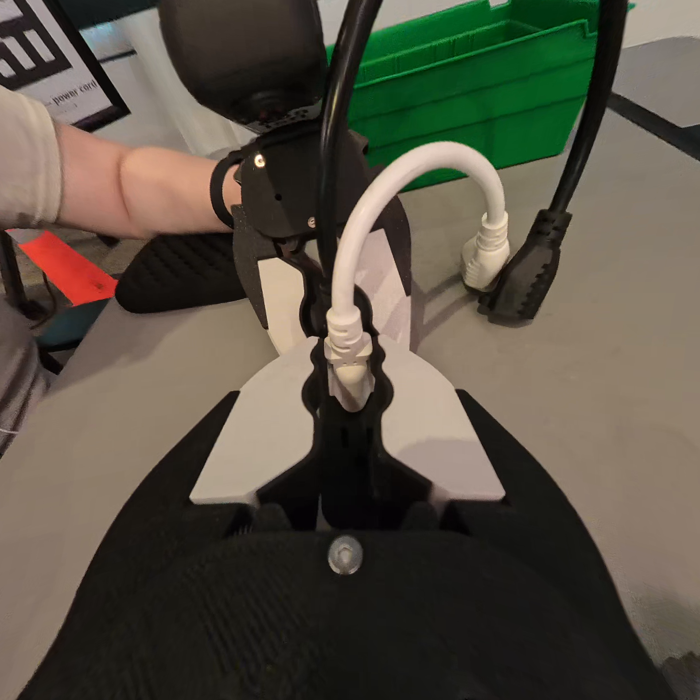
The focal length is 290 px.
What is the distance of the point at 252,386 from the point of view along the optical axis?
95 mm

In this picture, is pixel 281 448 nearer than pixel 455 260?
Yes

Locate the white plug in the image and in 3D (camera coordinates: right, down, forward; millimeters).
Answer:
(346, 363), at (-1, 6, 134)

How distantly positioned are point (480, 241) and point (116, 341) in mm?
314

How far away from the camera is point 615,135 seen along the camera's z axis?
308 mm

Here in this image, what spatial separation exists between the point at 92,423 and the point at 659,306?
1.310 ft

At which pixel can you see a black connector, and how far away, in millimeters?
(530, 272), 174 millimeters

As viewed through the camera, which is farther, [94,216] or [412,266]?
[94,216]

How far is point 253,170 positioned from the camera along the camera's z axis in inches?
6.28

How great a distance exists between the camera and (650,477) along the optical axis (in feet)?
0.445

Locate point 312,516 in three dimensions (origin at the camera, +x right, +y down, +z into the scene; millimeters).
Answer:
(-19, 87, 154)

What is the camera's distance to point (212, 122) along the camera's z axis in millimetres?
2082

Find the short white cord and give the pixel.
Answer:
[397, 178]

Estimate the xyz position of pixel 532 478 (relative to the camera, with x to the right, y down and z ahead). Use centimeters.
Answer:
(4.1, 2.9, 6.7)

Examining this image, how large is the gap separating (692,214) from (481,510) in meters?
0.317

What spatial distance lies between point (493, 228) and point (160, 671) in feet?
0.646

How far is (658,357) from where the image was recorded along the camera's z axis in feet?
0.547

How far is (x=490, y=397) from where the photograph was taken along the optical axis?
17.3 centimetres

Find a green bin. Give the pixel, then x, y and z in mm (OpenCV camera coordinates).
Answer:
[473,76], at (102, -226, 243)

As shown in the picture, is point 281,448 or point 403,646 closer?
point 403,646

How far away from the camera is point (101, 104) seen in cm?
63.1
